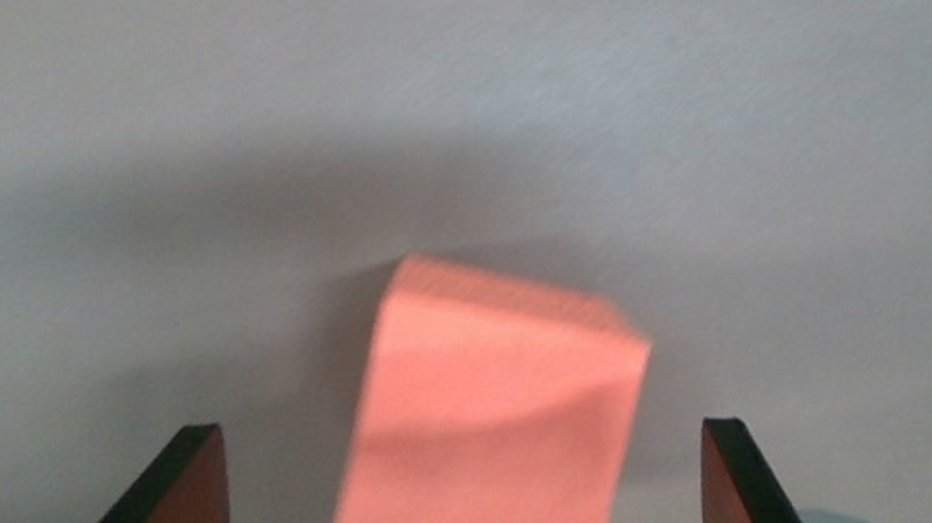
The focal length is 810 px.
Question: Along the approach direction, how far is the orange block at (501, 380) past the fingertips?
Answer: 0.9in

